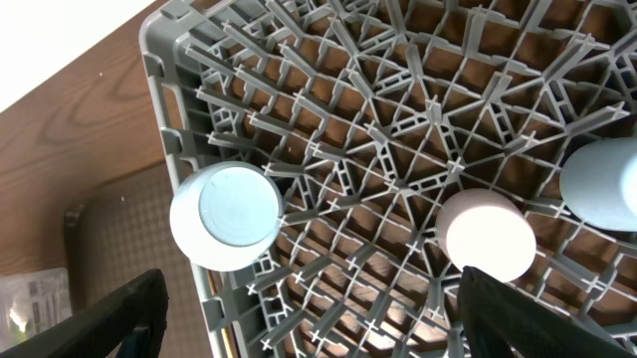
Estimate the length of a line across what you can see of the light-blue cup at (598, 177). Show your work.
Actual size ≈ 6.9 cm
Endpoints: (598, 140), (598, 227)
Size in pixels = 227 - 140 = 87 px
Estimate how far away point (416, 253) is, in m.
0.34
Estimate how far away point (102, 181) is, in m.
0.53
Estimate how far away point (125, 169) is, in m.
0.51
